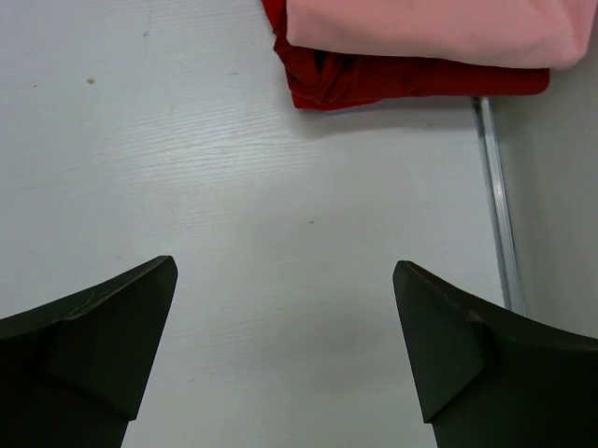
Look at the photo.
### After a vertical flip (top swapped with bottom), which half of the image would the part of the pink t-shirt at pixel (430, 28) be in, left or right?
Right

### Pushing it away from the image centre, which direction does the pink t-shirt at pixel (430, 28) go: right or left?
Right

